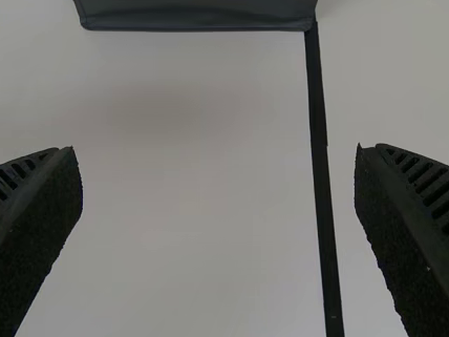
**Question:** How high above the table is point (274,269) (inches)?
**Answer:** 0.0

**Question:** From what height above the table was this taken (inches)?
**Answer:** 16.8

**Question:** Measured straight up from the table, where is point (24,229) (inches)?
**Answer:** 13.4

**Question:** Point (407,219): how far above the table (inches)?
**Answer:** 13.6

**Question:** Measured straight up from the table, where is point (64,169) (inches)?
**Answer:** 12.8

